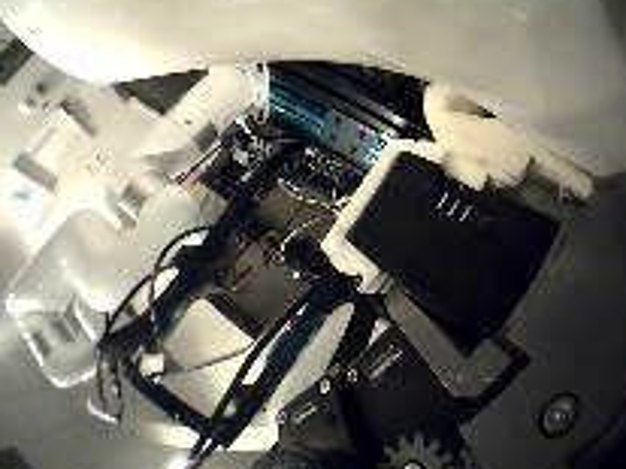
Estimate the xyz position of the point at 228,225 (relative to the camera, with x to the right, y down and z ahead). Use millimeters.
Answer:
(-121, -11, 316)

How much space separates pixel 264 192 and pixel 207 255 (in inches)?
5.85

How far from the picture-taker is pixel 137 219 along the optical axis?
9.13 inches

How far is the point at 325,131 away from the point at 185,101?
245 millimetres

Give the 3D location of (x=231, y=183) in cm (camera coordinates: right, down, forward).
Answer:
(-20.5, -12.6, 54.1)

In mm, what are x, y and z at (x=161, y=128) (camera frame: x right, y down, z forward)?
(-222, -150, 266)

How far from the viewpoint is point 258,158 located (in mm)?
527

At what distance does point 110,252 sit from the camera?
20.7 centimetres

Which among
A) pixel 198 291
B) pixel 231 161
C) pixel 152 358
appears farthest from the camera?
pixel 231 161

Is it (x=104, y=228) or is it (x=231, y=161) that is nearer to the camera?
(x=104, y=228)

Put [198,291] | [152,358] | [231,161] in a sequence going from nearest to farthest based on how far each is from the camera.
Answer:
[152,358] < [198,291] < [231,161]

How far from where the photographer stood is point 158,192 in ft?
0.810

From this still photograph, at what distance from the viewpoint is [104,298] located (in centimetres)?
19.8

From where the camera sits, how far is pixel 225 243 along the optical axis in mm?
309

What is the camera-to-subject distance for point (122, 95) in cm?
228.9

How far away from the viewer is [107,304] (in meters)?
0.202

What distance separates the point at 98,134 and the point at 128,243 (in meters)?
3.799

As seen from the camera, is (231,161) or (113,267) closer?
(113,267)

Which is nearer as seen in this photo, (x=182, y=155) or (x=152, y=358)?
(x=152, y=358)

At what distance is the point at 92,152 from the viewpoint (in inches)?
88.21

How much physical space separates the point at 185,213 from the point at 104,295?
14.4cm

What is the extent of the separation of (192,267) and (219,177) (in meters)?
0.338

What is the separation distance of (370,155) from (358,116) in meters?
0.082
